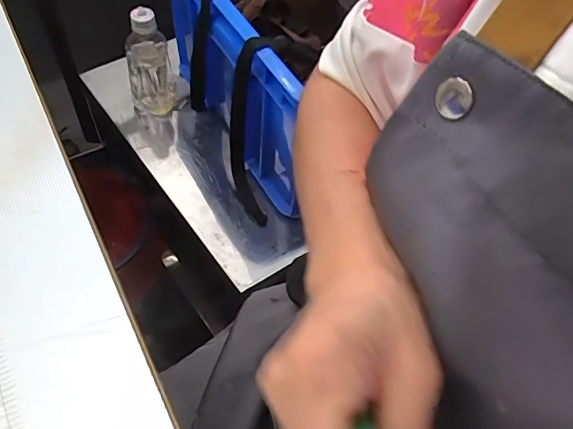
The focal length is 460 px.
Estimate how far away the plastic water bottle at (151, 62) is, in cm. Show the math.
Edges: (140, 6), (158, 117)
Actual span ≈ 15.8 cm
Span in the image = √((158 - 140)² + (117 - 6)²) = 112 px
Distance from the camera = focal length · actual span / span in the image = 460 · 15.8 / 112 = 64.9 cm
